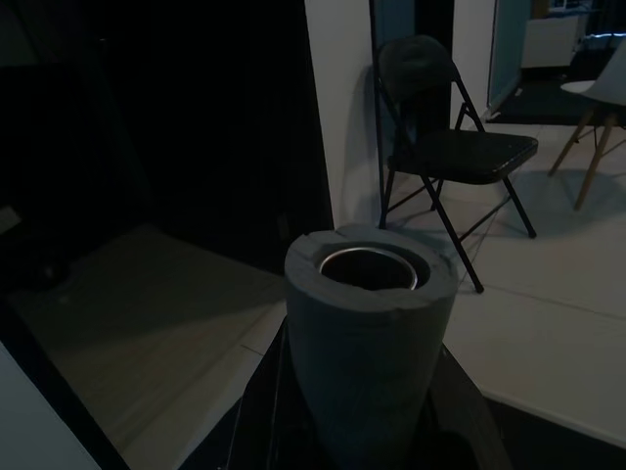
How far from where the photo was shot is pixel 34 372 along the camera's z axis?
0.594 m

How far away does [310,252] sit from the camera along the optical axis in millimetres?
71

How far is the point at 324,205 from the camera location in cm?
118.2

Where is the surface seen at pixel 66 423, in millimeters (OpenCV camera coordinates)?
(-399, 319, 652)

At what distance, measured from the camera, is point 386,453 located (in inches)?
2.50

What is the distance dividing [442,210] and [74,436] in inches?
40.30

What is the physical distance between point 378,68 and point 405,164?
29.7 centimetres

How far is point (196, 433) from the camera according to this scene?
0.941 m

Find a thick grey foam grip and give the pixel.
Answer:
(371,343)

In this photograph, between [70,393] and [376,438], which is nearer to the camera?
[376,438]

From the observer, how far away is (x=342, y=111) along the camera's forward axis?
3.798 feet

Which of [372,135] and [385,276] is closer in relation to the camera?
[385,276]

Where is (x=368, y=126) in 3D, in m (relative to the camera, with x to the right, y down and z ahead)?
(0.193, -0.337, 1.305)

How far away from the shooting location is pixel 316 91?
1.035m

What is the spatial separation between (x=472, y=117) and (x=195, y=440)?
1308 millimetres

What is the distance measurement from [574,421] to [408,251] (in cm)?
100.9

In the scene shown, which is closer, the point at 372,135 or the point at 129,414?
the point at 129,414

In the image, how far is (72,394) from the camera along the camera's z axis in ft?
2.145
